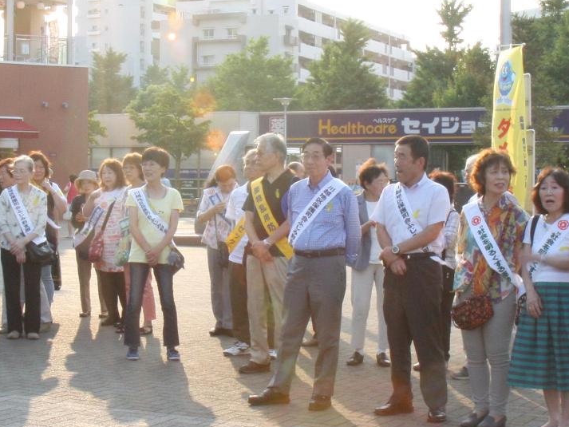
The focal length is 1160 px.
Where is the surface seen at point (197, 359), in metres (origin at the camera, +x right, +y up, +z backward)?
(-0.79, -1.32, -10.46)

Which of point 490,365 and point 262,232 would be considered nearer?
point 490,365

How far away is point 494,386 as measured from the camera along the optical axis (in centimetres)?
756

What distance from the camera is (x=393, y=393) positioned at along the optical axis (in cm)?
808

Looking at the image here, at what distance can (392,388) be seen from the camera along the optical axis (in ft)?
27.8

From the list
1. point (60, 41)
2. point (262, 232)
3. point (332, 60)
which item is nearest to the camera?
point (262, 232)

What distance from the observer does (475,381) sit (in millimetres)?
7633

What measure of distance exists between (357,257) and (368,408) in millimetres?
1445

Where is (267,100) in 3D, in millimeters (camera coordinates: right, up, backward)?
(-1184, 7754, -79650)

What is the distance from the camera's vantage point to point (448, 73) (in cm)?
6056

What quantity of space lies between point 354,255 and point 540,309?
1.79 meters

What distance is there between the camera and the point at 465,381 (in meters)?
9.48

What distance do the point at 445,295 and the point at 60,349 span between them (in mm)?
3895

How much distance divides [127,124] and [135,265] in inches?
2208

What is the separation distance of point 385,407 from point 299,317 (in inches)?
33.7

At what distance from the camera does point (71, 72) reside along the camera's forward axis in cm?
4309

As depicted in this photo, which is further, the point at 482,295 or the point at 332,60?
the point at 332,60

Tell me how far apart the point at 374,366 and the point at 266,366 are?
3.30 ft

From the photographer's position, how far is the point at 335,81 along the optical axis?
65.3 m

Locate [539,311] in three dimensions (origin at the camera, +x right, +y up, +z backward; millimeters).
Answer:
(1531, -590, -7035)

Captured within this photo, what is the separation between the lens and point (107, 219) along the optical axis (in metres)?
11.5

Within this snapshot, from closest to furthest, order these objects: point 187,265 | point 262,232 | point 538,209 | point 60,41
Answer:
point 538,209 → point 262,232 → point 187,265 → point 60,41

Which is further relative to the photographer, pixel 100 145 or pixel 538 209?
pixel 100 145
